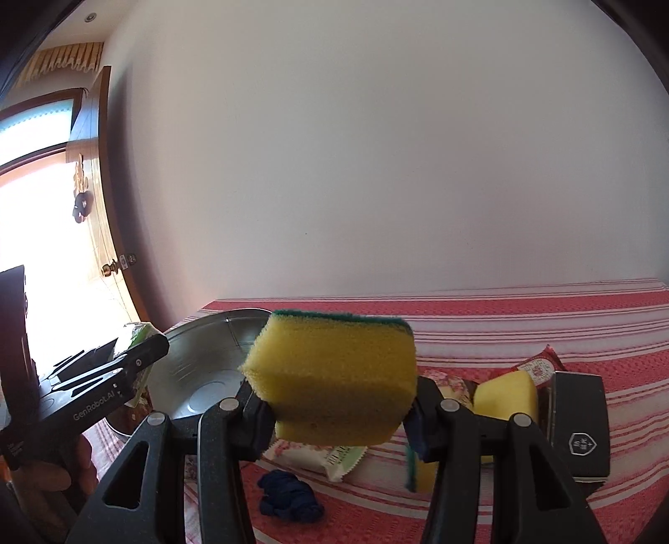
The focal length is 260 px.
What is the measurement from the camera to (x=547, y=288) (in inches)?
13.87

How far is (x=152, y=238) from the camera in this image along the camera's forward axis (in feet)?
2.55

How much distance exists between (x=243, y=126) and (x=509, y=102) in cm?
54.3

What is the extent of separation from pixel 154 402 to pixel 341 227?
1.442 ft

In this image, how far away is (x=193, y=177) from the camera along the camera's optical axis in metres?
0.59

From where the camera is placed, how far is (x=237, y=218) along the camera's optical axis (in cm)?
58.1

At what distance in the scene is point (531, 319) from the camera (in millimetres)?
291

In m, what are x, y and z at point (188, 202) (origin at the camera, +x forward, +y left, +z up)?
(0.633, 0.432, 0.248)

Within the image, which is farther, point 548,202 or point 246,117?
point 246,117

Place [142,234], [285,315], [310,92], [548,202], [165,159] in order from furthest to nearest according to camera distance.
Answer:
[142,234] → [165,159] → [310,92] → [548,202] → [285,315]

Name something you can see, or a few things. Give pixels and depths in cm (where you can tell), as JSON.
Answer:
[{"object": "black box", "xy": [581, 423]}, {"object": "red striped tablecloth", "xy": [523, 318], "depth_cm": 30.0}, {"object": "pack", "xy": [136, 335], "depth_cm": 16.0}, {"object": "crumpled blue cloth", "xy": [289, 498], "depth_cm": 12.8}, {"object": "yellow sponge", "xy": [335, 373], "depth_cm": 7.1}]

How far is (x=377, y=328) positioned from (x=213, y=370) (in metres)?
0.35

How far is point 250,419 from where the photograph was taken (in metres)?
0.07

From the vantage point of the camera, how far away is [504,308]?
13.41 inches

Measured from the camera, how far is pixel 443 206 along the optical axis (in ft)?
1.32

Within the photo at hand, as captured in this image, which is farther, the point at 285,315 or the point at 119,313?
the point at 119,313

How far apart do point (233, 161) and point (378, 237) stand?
1.262 ft

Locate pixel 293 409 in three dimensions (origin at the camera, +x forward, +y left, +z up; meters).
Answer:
(0.077, 0.014, -0.040)
